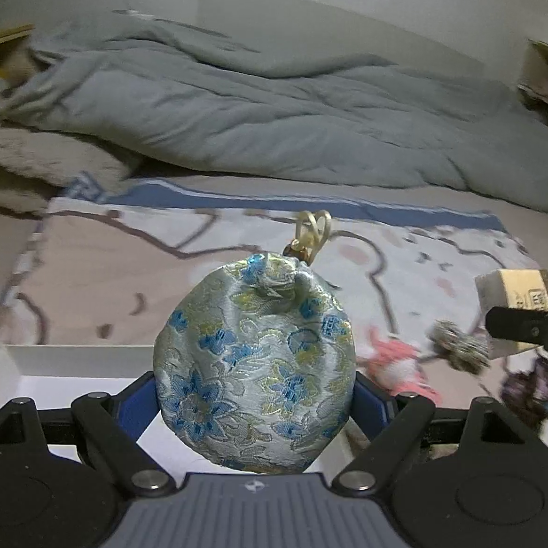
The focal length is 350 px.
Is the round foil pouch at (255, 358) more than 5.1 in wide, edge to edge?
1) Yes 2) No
2)
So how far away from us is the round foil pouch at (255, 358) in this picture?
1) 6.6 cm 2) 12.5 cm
2)
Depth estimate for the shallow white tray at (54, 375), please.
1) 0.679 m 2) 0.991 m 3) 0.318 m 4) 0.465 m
3)
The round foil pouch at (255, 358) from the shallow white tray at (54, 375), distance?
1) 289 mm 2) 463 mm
1)
